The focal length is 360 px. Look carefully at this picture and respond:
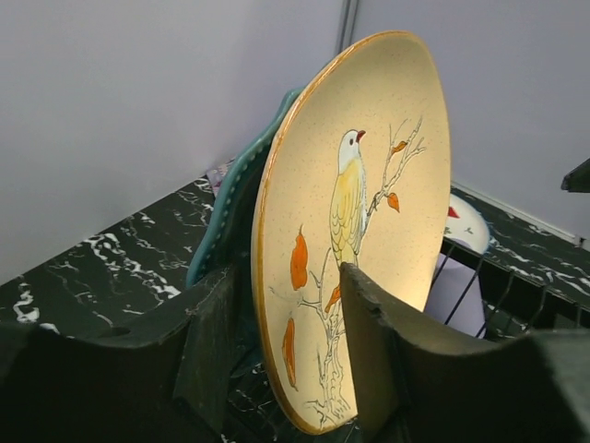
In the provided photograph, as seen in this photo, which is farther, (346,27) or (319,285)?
(346,27)

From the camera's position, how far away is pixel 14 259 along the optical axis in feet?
1.631

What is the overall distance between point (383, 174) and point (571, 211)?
0.761m

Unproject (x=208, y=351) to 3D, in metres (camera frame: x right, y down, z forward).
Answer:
(-0.022, 0.032, 0.092)

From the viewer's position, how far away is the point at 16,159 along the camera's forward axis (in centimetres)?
43.5

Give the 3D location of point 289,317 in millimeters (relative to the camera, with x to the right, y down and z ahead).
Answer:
(-3, 40, 156)

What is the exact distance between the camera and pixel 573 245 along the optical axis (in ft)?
2.238

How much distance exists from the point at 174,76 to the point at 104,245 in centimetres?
28.9

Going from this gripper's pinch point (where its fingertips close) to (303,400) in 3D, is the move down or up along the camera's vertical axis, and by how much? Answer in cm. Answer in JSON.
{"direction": "down", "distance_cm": 5.9}

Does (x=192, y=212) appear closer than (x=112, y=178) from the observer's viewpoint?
No

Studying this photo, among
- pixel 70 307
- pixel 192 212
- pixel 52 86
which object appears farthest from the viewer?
pixel 192 212

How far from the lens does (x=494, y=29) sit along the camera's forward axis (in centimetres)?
68.0

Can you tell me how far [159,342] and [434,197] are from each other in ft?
0.760

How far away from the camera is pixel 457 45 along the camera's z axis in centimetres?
73.0

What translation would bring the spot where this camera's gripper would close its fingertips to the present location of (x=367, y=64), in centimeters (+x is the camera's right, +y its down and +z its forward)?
(3.3, -9.0, 0.7)

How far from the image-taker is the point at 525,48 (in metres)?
0.665

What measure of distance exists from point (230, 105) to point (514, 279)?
0.572m

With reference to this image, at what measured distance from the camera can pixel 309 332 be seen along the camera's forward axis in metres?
0.173

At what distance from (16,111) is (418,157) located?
17.66 inches

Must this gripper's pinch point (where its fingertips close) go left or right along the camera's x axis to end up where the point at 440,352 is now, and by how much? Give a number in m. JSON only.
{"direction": "right", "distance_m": 0.025}

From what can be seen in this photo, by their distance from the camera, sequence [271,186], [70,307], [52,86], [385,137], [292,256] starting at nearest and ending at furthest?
[271,186], [292,256], [385,137], [52,86], [70,307]

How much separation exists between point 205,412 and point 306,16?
2.608 ft

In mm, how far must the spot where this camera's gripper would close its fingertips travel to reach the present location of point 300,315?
28

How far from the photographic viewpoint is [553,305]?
10.43 inches

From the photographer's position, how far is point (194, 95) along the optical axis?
0.604m

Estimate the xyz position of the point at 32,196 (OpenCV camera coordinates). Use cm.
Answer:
(-35.1, -3.8, 47.3)

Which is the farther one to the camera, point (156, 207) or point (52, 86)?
point (156, 207)
